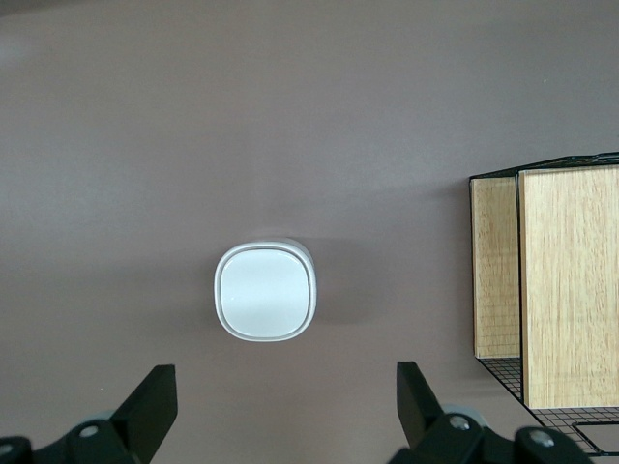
The spot at pixel x=566, y=217 is how far from the camera? Roughly is fine. Say it as you would aloud.
Answer:
forty-three centimetres
Give me the depth of the spot at pixel x=257, y=183. Roughly is fine. Say it as you would aloud.
Answer:
sixty-one centimetres
how far away is the spot at pixel x=477, y=25 from the camera in this shot
Roughly is fine. Say it as you would aloud.
Answer:
fifty-eight centimetres
distance the spot at pixel x=47, y=368 and the spot at pixel x=117, y=246
Roughly is fine. Say it as you would aloud.
Answer:
twenty-six centimetres
Quick one: depth of the spot at pixel x=117, y=246? Roughly is fine. Say it as you would aloud.
Answer:
sixty-three centimetres
Give me the depth of the spot at pixel x=47, y=368. Roughly is fine. Say it as you would aloud.
Answer:
sixty-five centimetres
Is the spot at pixel x=61, y=433 less than 30 centimetres out from the lens? Yes or no?
Answer:
no
What's the range from the camera to the spot at pixel x=104, y=227? Roughly is fine. Say it as you would aloud.
Answer:
sixty-three centimetres
